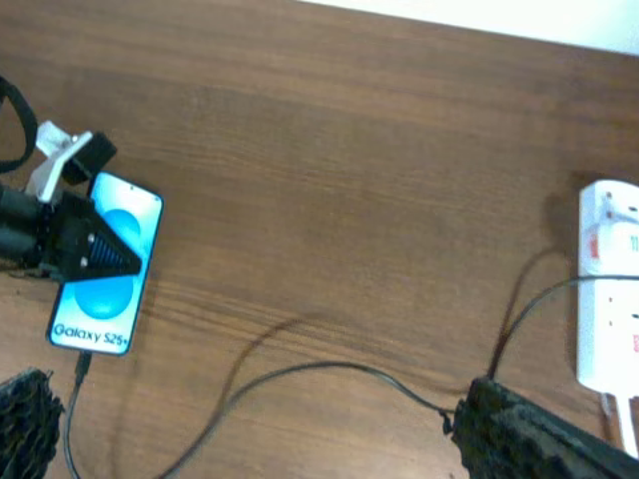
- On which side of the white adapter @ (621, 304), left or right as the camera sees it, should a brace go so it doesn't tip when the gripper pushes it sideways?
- right
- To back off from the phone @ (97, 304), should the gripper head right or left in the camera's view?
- right
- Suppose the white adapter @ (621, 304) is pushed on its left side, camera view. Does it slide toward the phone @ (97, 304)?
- no
